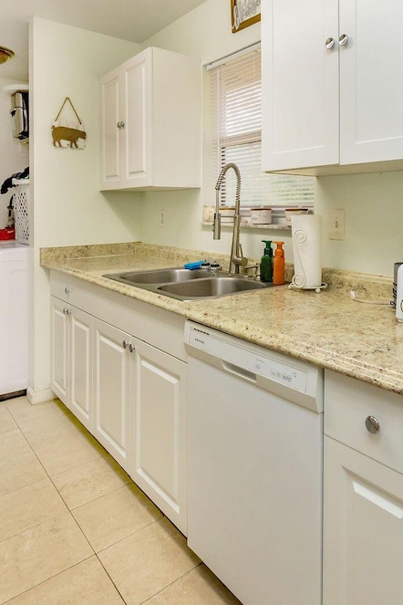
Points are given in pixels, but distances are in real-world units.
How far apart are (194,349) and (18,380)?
7.08 ft

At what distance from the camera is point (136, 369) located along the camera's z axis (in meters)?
1.95

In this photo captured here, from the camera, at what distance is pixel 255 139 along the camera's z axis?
2428 millimetres

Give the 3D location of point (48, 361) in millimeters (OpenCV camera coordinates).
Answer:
(-1006, 399, 3211)

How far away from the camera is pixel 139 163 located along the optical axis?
2.77 m

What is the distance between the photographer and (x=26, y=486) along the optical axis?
2.20 meters

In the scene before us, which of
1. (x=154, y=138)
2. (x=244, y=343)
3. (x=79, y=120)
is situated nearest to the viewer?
(x=244, y=343)

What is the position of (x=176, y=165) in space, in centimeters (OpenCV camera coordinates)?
(-13, -74, 274)

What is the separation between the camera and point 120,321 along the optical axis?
208cm

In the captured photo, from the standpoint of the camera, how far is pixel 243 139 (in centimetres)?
251

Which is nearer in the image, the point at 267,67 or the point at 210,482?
the point at 210,482

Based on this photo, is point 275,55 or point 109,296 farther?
point 109,296

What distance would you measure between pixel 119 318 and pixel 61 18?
2020 millimetres

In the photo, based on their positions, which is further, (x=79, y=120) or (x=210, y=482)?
(x=79, y=120)

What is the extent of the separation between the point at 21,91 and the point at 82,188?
74 centimetres

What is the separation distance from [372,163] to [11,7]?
2482mm

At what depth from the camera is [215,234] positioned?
96.7 inches

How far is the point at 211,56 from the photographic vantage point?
8.83 feet

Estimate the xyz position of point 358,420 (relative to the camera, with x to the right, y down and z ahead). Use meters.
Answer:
(0.33, 0.25, 0.98)

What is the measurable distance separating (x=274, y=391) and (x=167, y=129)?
1.93 metres

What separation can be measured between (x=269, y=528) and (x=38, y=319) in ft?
7.64

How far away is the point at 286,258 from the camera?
87.5 inches

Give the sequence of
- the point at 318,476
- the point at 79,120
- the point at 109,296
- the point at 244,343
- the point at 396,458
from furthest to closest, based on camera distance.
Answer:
the point at 79,120, the point at 109,296, the point at 244,343, the point at 318,476, the point at 396,458
